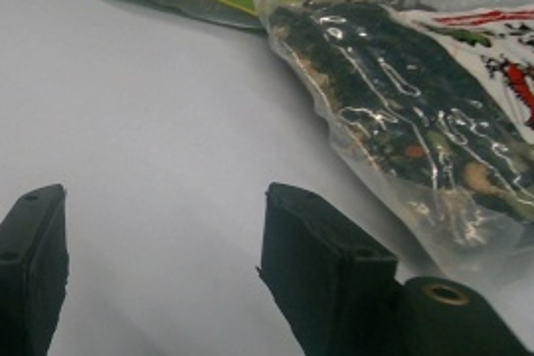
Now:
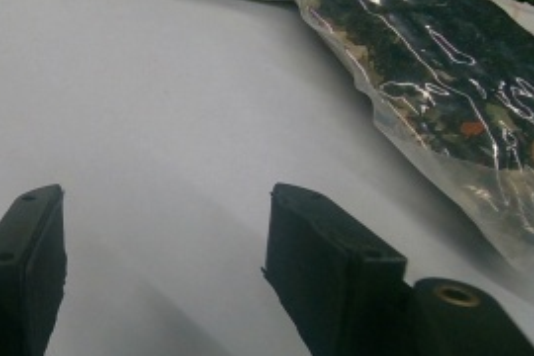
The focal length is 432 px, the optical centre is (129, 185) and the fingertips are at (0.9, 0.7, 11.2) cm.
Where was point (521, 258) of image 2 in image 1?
[451, 266]
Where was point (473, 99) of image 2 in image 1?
[417, 126]
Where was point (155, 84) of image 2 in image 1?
[137, 100]
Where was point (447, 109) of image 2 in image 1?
[395, 134]
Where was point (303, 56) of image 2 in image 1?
[271, 81]
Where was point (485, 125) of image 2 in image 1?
[426, 149]
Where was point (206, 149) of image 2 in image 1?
[185, 161]
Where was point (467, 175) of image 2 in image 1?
[410, 193]
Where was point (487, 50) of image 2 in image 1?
[430, 83]
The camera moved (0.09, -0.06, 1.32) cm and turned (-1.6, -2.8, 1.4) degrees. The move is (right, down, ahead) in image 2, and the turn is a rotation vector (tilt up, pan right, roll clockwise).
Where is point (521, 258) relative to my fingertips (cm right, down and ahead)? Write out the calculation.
Match in image 1: (451, 266)
Lens distortion: small
Without the rotation = (451, 266) rotated by (1.6, 2.8, -1.4) degrees = (485, 248)
Parallax in x = 485 - 521 = -36 px
Pixels from centre = 485 - 129 = 356 px
Depth = (focal length * move right - pixels from centre * move ahead) / parallax = (432 * 0.09 - 356 * 1.32) / (-36) = (38.88 - 469.92) / (-36) = -431.04 / (-36) = 12.0 cm
Right of the camera = (x - centre x) * depth / focal length = (521 - 129) * 12.0 / 432 = 10.9 cm
Down from the camera = (y - centre y) * depth / focal length = (258 - 185) * 12.0 / 432 = 2.0 cm
Offset = (right, down, depth) - fingertips = (10.9, 2.0, 12.0) - (0.9, 0.7, 11.2) = (10.0, 1.3, 0.8) cm
Would the fingertips close on that exact spot? no
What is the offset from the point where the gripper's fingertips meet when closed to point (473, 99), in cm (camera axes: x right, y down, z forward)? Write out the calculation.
Match in image 1: (417, 126)
Lens distortion: small
Without the rotation = (417, 126) rotated by (1.6, 2.8, -1.4) degrees = (448, 104)
Parallax in x = 448 - 473 = -25 px
Pixels from centre = 448 - 129 = 319 px
Depth = (focal length * move right - pixels from centre * move ahead) / parallax = (432 * 0.09 - 319 * 1.32) / (-25) = (38.88 - 421.08) / (-25) = -382.2 / (-25) = 15.3 cm
Right of the camera = (x - centre x) * depth / focal length = (473 - 129) * 15.3 / 432 = 12.2 cm
Down from the camera = (y - centre y) * depth / focal length = (99 - 185) * 15.3 / 432 = -3.0 cm
Offset = (right, down, depth) - fingertips = (12.2, -3.0, 15.3) - (0.9, 0.7, 11.2) = (11.3, -3.7, 4.1) cm
Would the fingertips close on that exact spot? no
